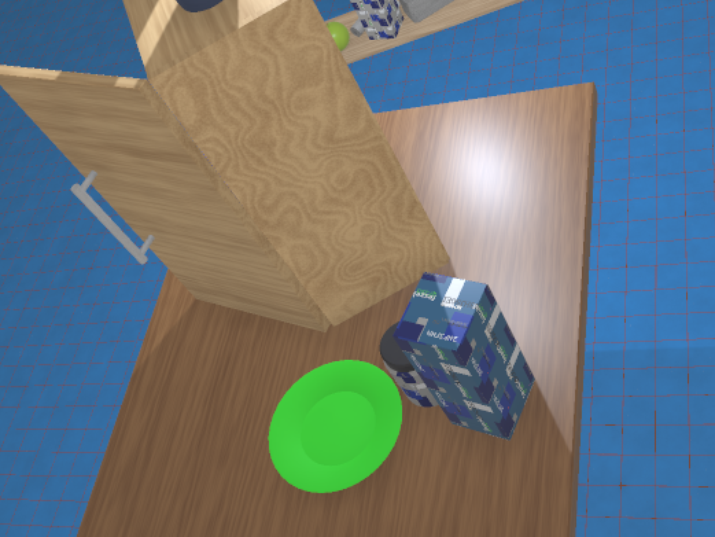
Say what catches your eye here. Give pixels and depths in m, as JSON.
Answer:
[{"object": "plate", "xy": [335, 426], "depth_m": 1.137}, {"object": "box", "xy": [465, 353], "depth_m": 0.920}]

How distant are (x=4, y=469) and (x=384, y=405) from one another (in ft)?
4.368

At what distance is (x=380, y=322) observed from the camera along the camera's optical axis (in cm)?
120.4

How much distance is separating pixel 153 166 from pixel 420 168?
42.5 centimetres

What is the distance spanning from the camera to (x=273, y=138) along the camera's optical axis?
99.3cm

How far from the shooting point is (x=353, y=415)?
1136 millimetres

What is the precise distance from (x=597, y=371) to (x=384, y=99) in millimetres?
939

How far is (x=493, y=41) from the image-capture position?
7.670 feet

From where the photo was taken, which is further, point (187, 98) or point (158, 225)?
point (158, 225)

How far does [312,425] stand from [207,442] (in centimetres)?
14.1

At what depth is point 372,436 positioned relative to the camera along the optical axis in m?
1.110

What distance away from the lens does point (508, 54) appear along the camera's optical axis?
2.293 metres

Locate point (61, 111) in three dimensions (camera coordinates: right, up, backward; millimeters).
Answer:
(-310, 164, -1019)

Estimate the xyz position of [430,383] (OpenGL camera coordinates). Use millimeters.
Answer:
(75, -119, -1008)

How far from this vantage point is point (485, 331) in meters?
0.947

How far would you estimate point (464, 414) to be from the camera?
1.039m

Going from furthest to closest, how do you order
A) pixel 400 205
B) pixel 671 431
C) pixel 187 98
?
1. pixel 671 431
2. pixel 400 205
3. pixel 187 98

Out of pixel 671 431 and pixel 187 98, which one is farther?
pixel 671 431
